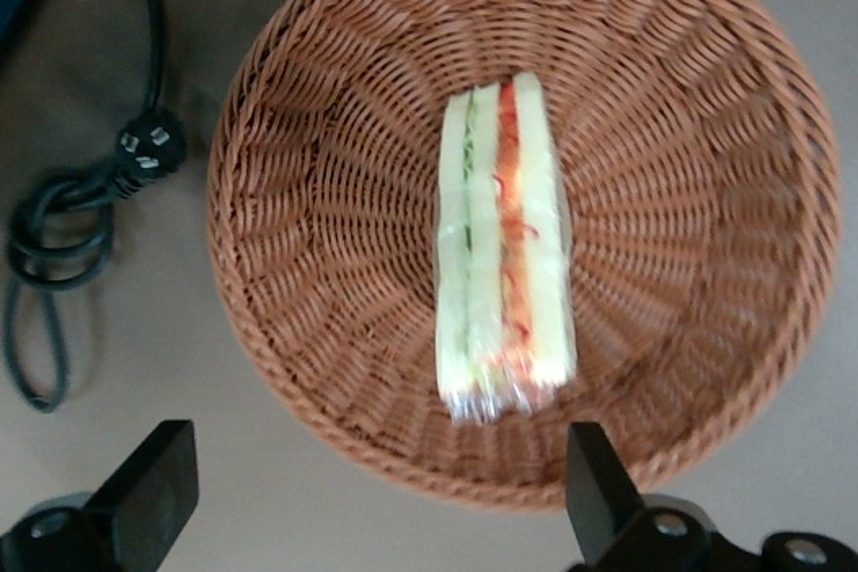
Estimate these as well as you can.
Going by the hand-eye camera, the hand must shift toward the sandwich up.
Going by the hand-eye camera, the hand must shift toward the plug up.
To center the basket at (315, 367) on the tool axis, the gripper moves 51mm to the left and 52mm down.
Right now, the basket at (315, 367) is 188mm from the gripper tips.
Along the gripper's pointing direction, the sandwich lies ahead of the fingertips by 96mm.
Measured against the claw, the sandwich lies right.
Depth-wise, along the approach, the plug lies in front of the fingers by 216mm.
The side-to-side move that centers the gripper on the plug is 201mm to the left.
